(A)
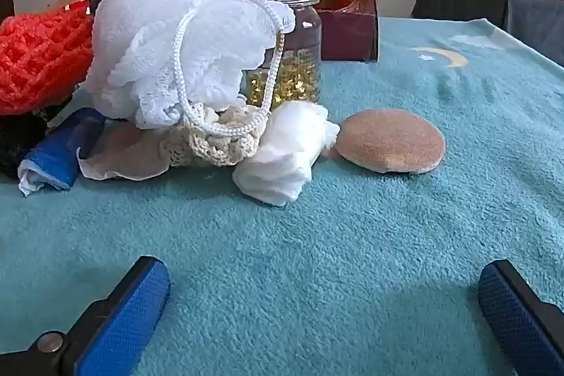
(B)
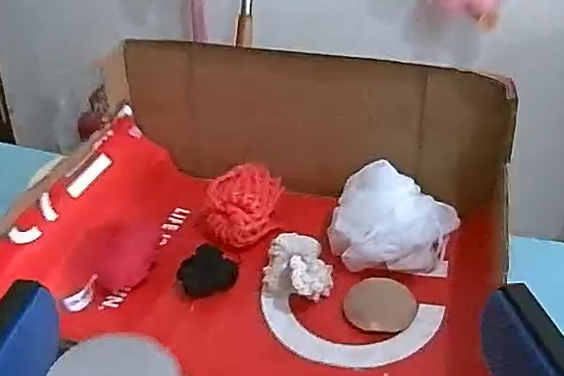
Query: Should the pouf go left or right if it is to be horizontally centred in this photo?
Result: left
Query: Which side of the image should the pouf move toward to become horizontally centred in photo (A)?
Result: right
